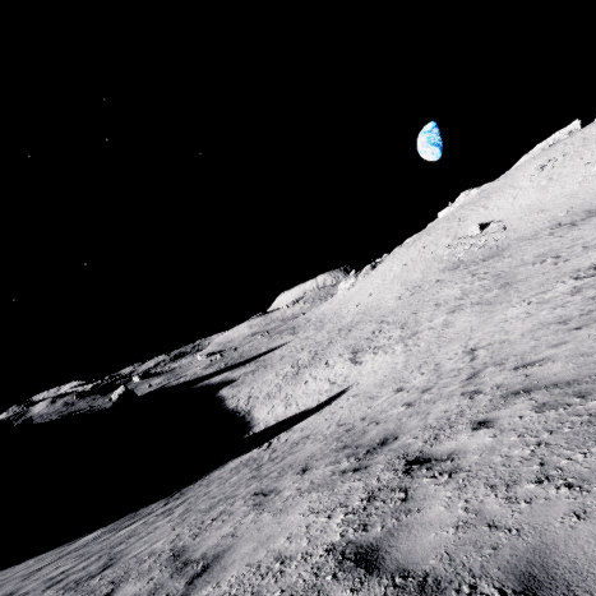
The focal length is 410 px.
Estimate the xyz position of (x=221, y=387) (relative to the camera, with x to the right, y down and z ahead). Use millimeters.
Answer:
(-11697, 13417, 61459)

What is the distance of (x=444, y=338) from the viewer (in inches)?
955

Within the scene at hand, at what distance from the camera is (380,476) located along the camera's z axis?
566 cm

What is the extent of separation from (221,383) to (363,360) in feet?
124

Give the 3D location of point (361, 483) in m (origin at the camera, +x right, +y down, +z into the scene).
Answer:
(0.85, 2.53, 5.77)

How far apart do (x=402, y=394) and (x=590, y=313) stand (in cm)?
595

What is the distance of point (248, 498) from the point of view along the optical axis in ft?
27.6

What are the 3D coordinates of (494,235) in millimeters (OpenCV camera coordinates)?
(24134, -7775, 51724)

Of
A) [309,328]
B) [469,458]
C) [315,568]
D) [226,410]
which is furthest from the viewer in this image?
[309,328]

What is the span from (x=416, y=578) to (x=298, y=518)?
9.10 ft

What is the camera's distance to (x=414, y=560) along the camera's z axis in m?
3.20

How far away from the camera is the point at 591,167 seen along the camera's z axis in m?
48.1

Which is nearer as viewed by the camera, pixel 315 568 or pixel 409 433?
pixel 315 568

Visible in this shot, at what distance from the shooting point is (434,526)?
3.57 meters

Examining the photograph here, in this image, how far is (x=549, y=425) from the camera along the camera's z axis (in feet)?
15.2

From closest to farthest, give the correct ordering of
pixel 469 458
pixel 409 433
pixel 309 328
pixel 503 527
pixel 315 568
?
pixel 503 527
pixel 315 568
pixel 469 458
pixel 409 433
pixel 309 328

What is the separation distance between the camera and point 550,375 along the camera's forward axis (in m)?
6.54

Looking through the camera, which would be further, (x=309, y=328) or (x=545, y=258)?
(x=309, y=328)

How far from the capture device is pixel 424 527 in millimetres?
3617

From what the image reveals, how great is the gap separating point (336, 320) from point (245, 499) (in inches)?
2401

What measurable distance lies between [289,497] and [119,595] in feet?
8.97

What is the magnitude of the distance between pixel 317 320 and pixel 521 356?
2793 inches

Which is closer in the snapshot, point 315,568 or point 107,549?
point 315,568
